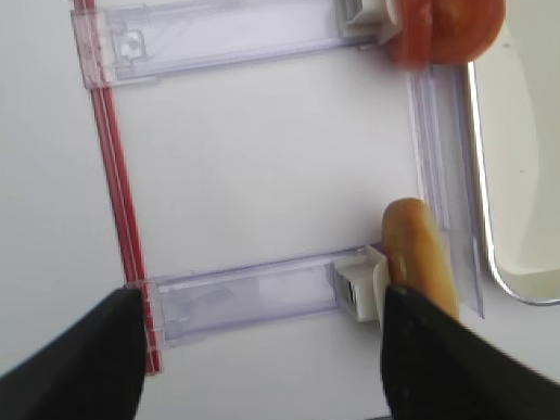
closer to camera (point (332, 409) vs the tomato slices seen at (449, 12))	The tomato slices seen at (449, 12).
camera-to-point (527, 135) distance	11.6 in.
the tomato slices seen at (449, 12) → point (162, 168) length	6.2 in.
depth at point (162, 168)	11.1 in.
point (251, 244) z-depth	11.4 in.
distance from camera to point (474, 94)	10.5 in.
viewer distance to point (100, 91)	10.7 in.
